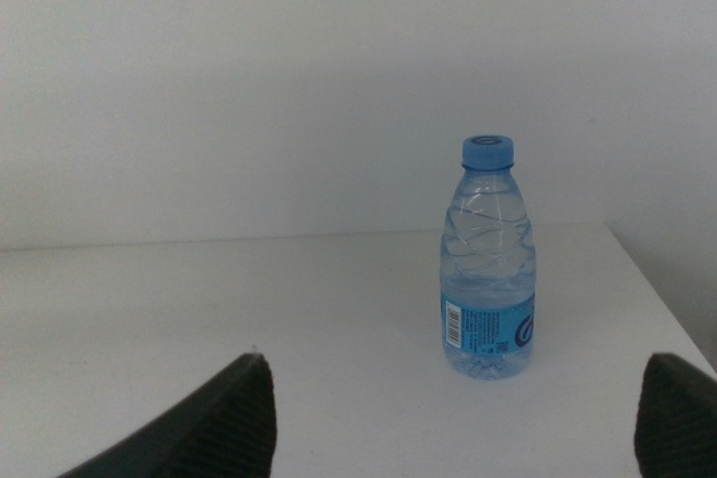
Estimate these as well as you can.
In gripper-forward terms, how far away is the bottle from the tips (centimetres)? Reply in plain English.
26.1 cm more.
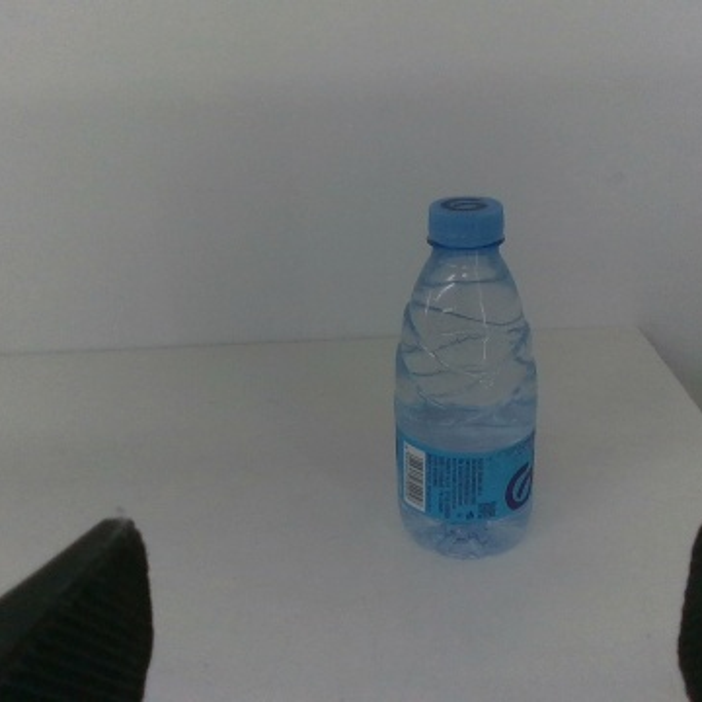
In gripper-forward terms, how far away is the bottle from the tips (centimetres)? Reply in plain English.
25.8 cm more.
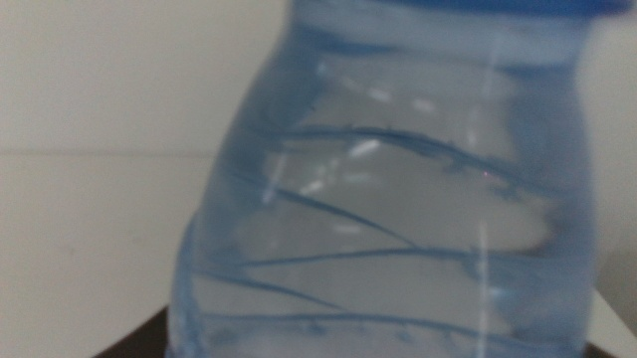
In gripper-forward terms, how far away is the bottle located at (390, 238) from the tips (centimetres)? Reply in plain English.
13.2 cm more.
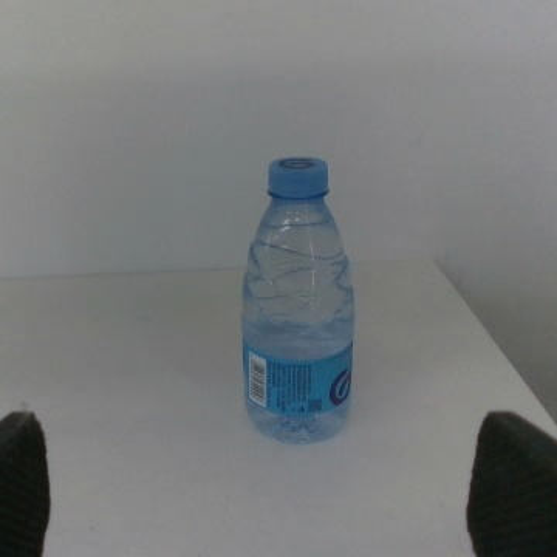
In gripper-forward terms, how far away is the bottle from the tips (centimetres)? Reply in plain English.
25.9 cm more.
